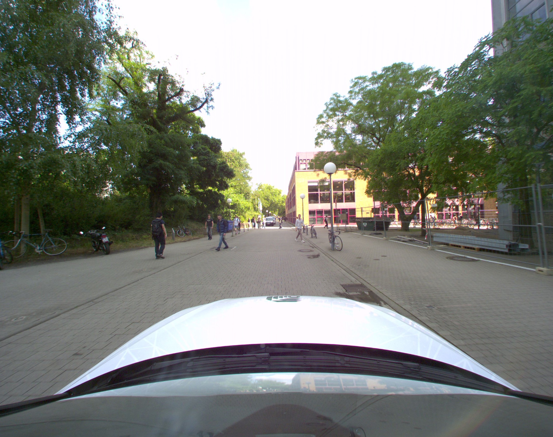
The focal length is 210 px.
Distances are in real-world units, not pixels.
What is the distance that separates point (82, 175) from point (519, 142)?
14.4 m

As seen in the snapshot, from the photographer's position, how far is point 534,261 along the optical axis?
5591 mm

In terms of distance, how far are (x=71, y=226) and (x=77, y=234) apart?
482 millimetres

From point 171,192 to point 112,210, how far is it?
5252mm

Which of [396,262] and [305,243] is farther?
[305,243]

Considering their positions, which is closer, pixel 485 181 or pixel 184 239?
pixel 485 181

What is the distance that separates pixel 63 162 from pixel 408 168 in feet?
50.7

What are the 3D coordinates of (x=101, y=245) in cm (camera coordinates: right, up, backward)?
(-759, -118, -880)

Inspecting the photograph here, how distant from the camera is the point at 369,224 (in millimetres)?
18819

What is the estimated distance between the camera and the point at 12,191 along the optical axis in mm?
7341

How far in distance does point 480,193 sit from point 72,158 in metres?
13.0

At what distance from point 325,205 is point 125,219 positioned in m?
27.4

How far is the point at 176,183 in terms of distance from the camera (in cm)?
1695

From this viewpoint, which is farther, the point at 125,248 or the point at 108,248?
the point at 125,248

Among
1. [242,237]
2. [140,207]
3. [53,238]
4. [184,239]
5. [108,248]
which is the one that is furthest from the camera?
[242,237]

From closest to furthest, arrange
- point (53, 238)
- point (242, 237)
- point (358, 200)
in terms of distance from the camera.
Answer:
point (53, 238)
point (242, 237)
point (358, 200)

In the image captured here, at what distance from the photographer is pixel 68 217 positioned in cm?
1017

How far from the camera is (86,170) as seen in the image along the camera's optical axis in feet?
23.2

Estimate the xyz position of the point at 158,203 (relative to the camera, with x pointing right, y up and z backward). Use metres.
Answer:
(-9.27, 1.05, -15.73)

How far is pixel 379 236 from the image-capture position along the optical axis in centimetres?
1340

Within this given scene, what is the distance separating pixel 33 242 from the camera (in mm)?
7995

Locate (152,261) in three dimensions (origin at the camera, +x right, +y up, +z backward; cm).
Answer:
(-472, -159, -761)

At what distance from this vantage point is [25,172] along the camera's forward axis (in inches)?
245
